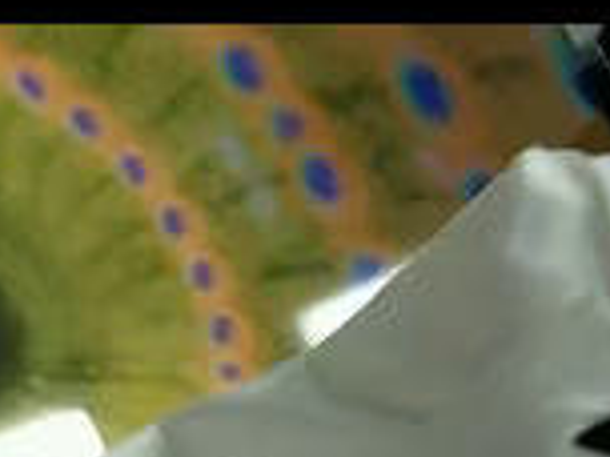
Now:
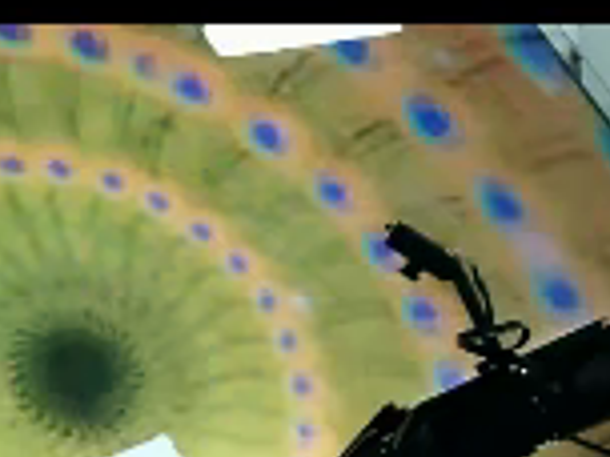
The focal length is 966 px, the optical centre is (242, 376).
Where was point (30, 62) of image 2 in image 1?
out of view
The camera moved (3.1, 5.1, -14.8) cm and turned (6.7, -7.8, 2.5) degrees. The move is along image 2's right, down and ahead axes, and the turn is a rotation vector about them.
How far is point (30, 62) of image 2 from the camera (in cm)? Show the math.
Match in image 1: out of view, so can't triangulate
Depth ~ 78.9 cm
